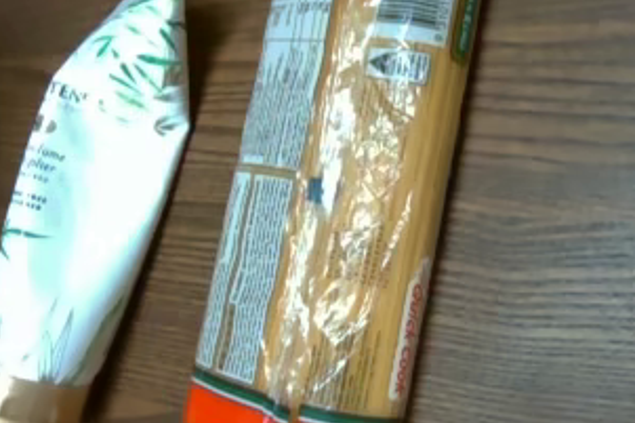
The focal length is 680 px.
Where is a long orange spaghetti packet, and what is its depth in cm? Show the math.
Location: (320, 289)
Edge pixels: (231, 194), (438, 229)
Size in the image = √((438 − 231)² + (229 − 194)²) = 210 px
True size ≈ 8.0 cm
Distance = focal length × true size ÷ size in the image = 680 × 8.0 ÷ 210 = 25.9 cm
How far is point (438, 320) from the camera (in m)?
0.25
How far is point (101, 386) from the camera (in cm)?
31.0
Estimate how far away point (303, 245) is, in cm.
24.1
